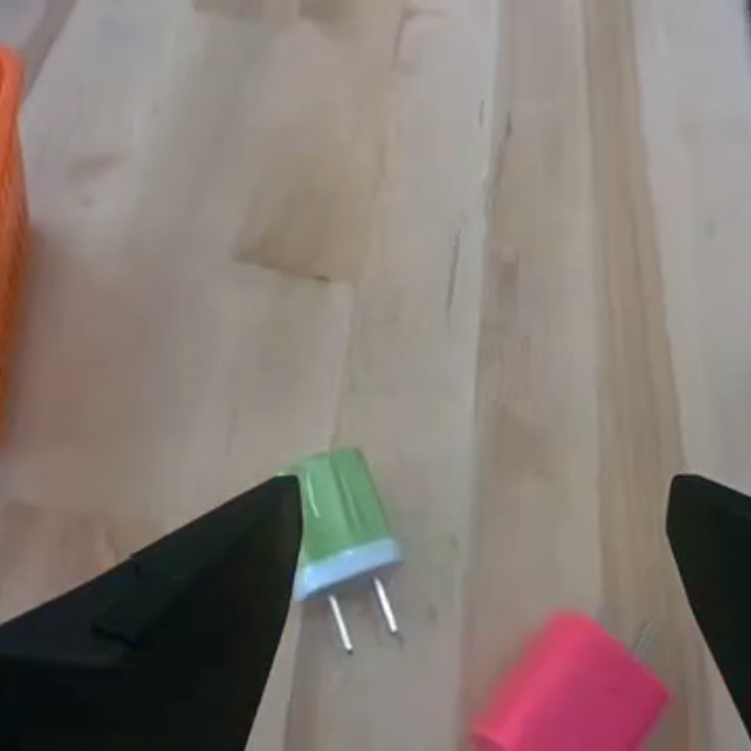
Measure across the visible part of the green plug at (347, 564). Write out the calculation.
True span ≈ 5.7 cm
Edges: (347, 449), (347, 653)
Span in pixels = 653 - 449 = 204 px
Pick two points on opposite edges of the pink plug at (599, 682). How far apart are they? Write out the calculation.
True span ≈ 3.9 cm
Edges: (501, 682), (660, 682)
Span in pixels = 660 - 501 = 159 px
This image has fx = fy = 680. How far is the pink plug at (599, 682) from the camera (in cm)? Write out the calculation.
Distance from the camera = focal length * true span / span in pixels = 680 * 3.9 / 159 = 16.7 cm
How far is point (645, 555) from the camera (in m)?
0.215
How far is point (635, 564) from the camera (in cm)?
21.3
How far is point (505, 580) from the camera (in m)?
0.203
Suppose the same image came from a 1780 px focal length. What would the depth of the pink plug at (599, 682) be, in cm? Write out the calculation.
Distance from the camera = focal length * true span / span in pixels = 1780 * 3.9 / 159 = 43.7 cm
